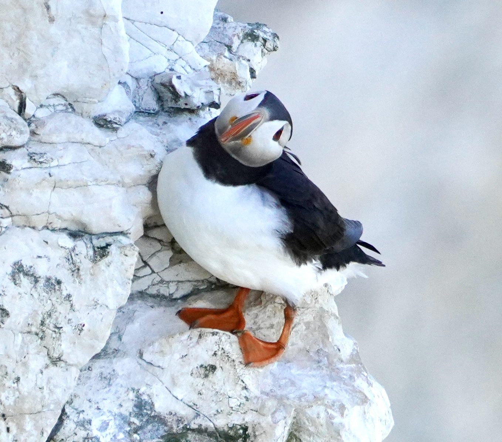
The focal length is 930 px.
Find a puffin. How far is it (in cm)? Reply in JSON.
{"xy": [253, 217], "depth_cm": 78.3}
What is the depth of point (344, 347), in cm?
89.9
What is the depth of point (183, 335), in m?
0.807
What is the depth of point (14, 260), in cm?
73.1
